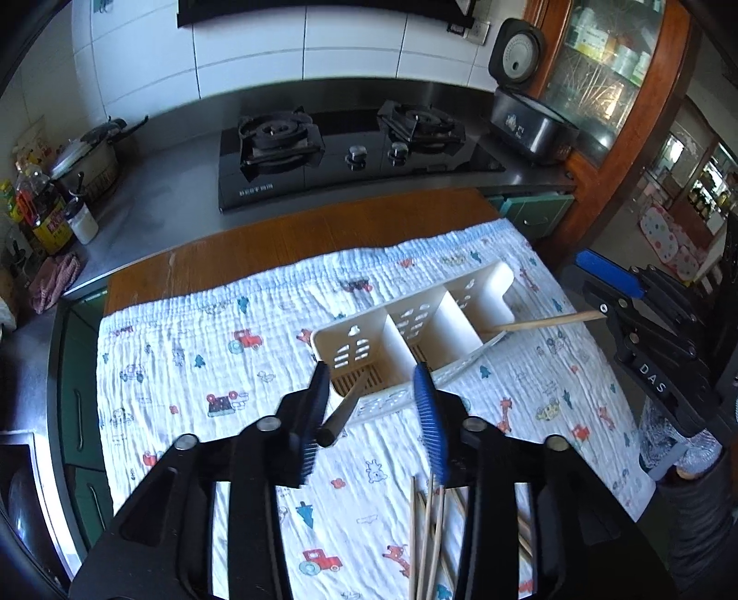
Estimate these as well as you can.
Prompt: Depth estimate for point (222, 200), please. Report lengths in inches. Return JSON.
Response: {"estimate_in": 19.3}

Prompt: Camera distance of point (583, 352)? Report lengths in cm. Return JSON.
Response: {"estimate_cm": 37.5}

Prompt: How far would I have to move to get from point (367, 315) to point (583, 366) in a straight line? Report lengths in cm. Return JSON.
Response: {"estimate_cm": 38.7}

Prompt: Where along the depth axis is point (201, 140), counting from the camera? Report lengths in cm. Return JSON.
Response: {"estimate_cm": 64.1}

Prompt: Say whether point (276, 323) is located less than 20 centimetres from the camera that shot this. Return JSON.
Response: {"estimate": false}

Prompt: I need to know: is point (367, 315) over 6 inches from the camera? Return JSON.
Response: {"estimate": true}

